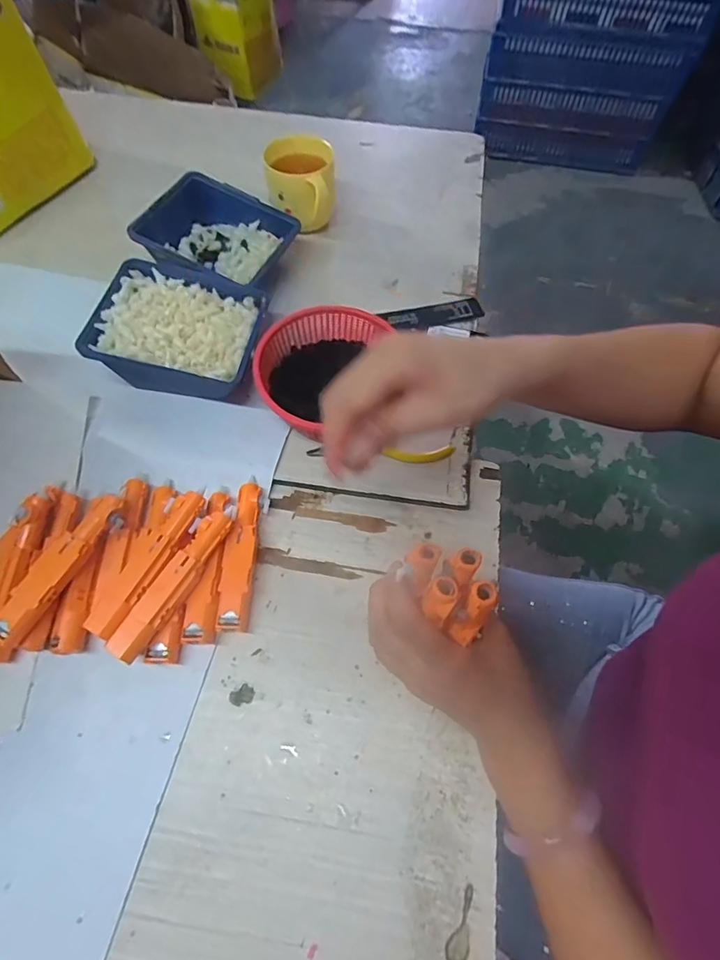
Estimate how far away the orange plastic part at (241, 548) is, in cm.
37.9
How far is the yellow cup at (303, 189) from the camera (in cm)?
52.7
